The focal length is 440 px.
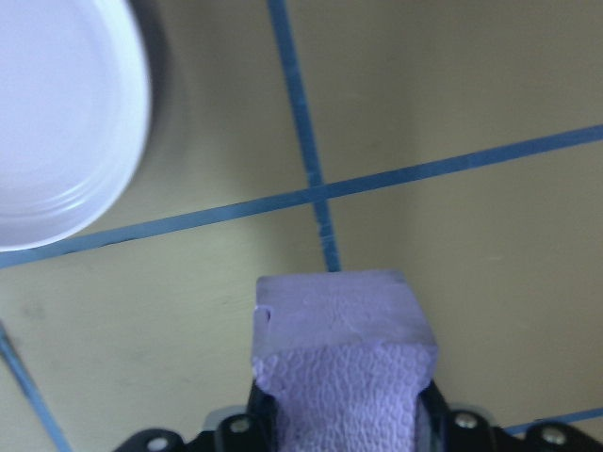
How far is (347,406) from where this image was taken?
0.417 feet

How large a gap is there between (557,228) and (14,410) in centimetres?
41.5

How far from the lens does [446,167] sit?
27.3 centimetres

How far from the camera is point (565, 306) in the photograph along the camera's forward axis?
31.8 centimetres

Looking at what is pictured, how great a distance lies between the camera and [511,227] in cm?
29.1

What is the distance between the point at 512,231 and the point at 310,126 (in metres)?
0.153

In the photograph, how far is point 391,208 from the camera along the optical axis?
11.08 inches

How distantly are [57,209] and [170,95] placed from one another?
9.4 centimetres

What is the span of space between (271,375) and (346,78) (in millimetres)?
182

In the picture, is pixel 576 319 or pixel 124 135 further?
pixel 576 319

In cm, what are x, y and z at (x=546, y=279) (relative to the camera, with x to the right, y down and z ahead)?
(17.0, 4.0, 30.8)

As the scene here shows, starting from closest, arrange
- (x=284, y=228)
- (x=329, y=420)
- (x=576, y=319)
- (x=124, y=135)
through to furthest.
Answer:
(x=329, y=420) → (x=124, y=135) → (x=284, y=228) → (x=576, y=319)

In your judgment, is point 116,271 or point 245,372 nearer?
point 116,271

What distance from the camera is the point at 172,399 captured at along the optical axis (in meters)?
0.330

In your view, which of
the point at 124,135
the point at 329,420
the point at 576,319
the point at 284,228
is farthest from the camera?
the point at 576,319

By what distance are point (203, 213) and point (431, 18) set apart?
17.5 cm

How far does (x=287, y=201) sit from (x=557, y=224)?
0.182 meters

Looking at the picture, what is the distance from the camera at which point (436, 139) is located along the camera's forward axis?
266 mm

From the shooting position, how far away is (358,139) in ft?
0.865

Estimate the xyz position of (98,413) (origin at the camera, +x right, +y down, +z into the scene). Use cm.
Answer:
(-15.9, 14.6, 33.2)

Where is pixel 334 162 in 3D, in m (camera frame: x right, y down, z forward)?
(0.017, -0.038, 0.268)

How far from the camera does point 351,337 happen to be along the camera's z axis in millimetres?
125
